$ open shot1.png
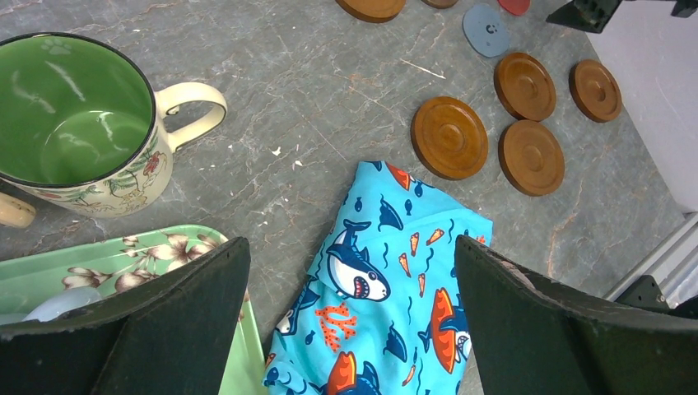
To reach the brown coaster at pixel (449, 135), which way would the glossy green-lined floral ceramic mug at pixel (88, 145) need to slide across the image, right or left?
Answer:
right
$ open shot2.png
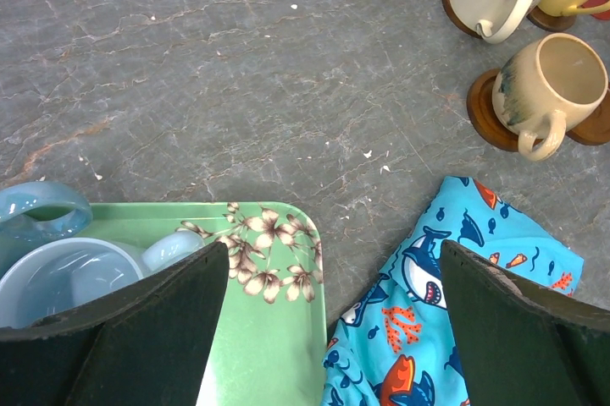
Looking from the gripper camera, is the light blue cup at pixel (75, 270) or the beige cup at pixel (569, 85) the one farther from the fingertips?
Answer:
the beige cup
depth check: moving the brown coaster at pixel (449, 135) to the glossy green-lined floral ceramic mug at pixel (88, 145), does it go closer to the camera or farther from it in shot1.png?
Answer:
closer
